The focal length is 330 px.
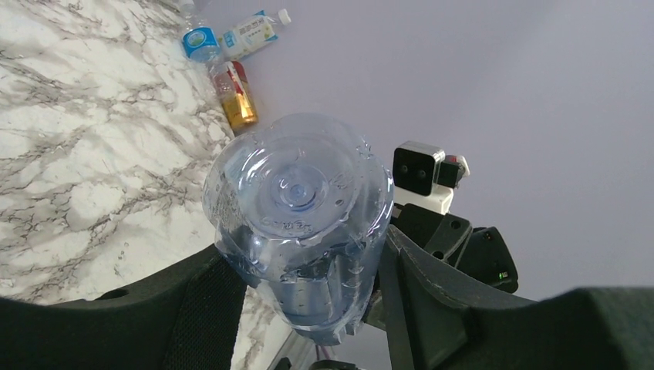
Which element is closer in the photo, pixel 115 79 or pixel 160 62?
pixel 115 79

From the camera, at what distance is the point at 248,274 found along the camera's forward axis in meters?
0.110

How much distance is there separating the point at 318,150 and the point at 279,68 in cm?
70.1

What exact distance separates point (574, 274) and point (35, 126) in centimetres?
89.4

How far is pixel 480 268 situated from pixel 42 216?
16.79 inches

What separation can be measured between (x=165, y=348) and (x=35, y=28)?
1.637 feet

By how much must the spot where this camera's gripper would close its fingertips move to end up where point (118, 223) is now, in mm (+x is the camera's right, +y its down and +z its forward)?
(-245, 23, 246)

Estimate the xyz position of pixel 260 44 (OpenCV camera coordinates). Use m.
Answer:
(-0.154, -0.320, 0.734)

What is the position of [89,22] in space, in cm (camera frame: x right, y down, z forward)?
(-34.1, -23.7, 47.0)

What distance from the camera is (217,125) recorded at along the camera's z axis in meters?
0.698

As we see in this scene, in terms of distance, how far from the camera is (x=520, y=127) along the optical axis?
65.7cm

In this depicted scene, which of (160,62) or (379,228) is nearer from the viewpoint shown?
(379,228)

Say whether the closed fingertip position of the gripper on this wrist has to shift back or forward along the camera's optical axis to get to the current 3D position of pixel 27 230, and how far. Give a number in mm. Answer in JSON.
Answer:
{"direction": "forward", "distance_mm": 157}

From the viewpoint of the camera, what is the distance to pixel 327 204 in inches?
4.34

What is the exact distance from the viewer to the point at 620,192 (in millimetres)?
627

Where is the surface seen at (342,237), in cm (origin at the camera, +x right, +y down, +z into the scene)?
(0.4, 1.5, 10.7)

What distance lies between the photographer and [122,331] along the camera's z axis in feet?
0.175

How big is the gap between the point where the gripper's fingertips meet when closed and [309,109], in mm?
638

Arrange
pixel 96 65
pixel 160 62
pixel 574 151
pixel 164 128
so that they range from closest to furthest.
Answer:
pixel 96 65 < pixel 164 128 < pixel 160 62 < pixel 574 151

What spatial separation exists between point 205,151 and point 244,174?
0.550 m

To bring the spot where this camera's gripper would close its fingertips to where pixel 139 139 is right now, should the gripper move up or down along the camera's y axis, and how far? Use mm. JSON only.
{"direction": "up", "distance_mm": 91}

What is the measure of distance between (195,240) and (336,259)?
0.453 m

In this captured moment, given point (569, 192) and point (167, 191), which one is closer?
point (167, 191)

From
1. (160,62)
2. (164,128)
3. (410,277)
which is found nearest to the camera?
(410,277)

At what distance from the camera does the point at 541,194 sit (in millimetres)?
662

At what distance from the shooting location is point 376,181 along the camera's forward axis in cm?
11.6

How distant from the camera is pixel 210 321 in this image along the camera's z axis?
93 mm
